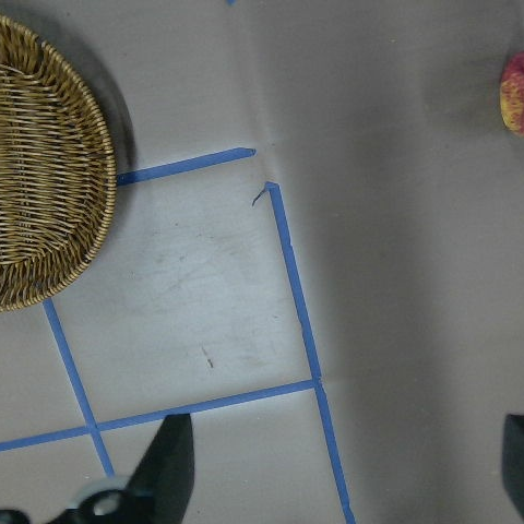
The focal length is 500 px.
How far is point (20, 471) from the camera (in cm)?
51.8
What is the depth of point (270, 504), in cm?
53.5
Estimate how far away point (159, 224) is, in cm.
45.9
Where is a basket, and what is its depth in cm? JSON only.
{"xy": [43, 164], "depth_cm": 43.8}
